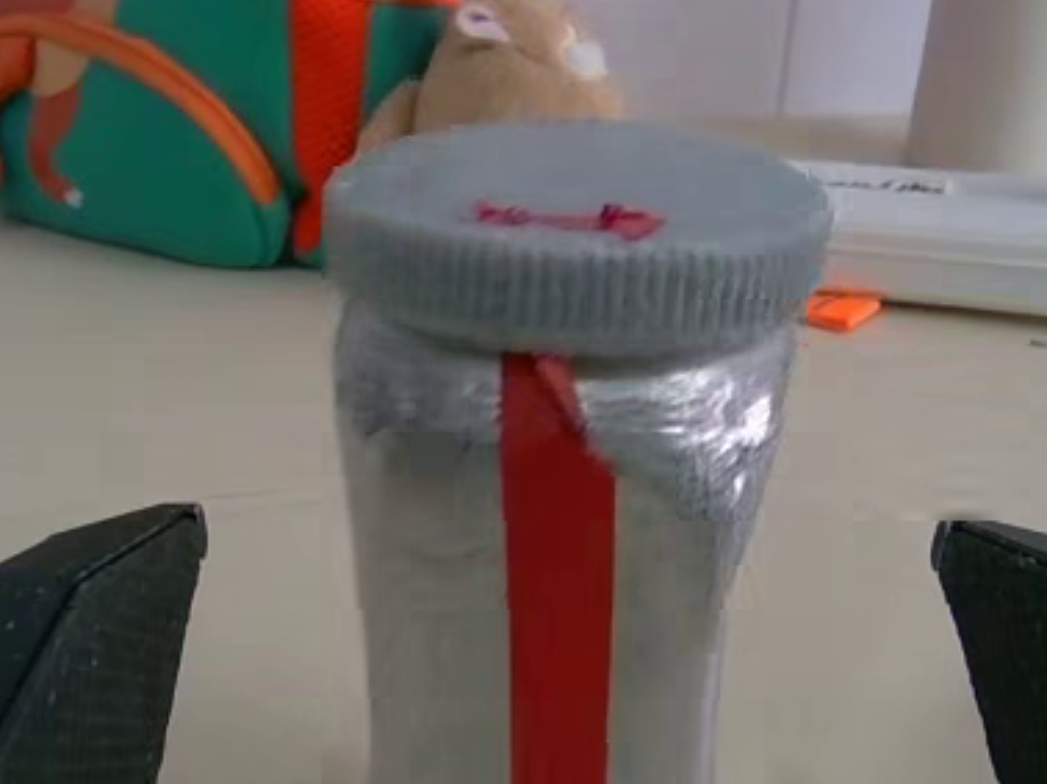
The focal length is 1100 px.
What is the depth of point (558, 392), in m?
0.086
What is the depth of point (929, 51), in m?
0.543
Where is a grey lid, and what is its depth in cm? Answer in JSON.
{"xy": [458, 228], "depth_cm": 8.6}
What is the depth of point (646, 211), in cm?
9.1
